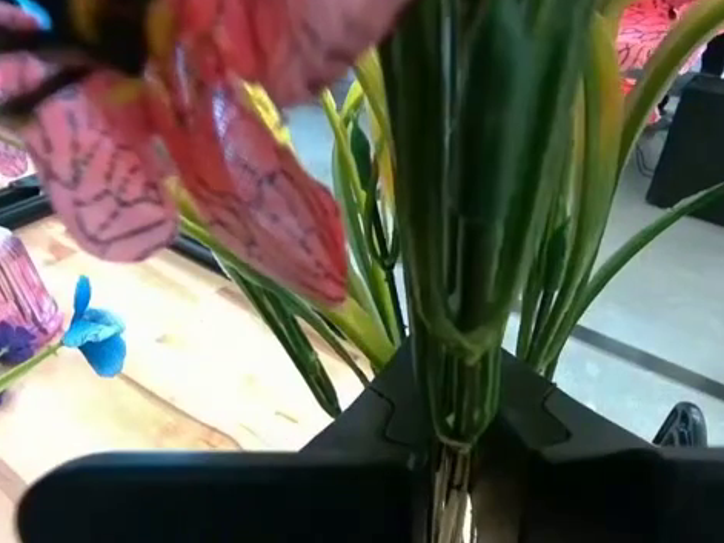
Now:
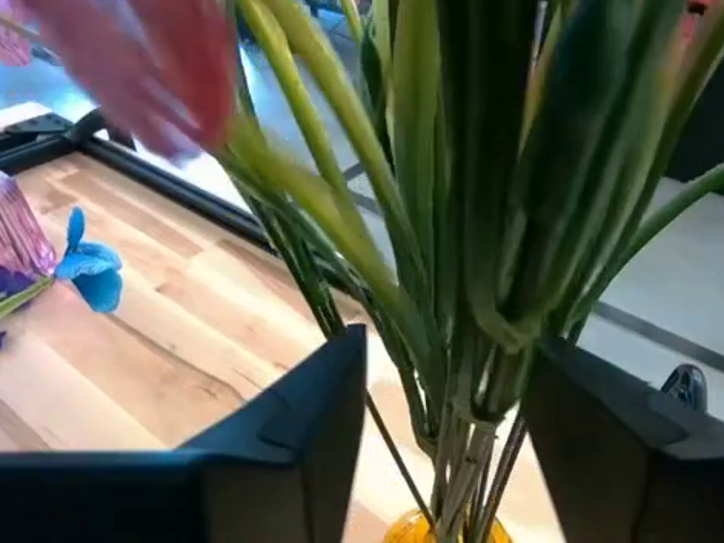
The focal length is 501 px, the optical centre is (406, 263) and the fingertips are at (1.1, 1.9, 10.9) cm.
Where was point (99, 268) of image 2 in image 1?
[104, 334]
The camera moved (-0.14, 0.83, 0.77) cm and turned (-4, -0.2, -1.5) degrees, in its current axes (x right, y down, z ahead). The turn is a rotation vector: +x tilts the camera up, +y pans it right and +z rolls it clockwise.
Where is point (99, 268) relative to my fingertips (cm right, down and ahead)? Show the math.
Match in image 1: (104, 334)
Lens distortion: small
Corrected for the turn = (104, 334) rotated by (4, 0.2, 1.5) degrees = (107, 291)
Disparity in y = 291 − 268 = 23 px
Pixels from centre = 291 − 263 = 28 px
Depth = (focal length × move down − pixels from centre × move ahead) ÷ disparity = (501 × 0.83 − 28 × 0.77) ÷ 23 = (415.83 − 21.56) ÷ 23 = 394.27 ÷ 23 = 17.1 cm
Right of the camera = (x − centre x) × depth ÷ focal length = (99 − 406) × 17.1 ÷ 501 = -10.5 cm
Down from the camera = (y − centre y) × depth ÷ focal length = (268 − 263) × 17.1 ÷ 501 = 0.2 cm
From the fingertips = (right, down, depth) − fingertips = (-10.5, 0.2, 17.1) − (1.1, 1.9, 10.9) = (-11.6, -1.7, 6.2) cm
Between the fingers? no
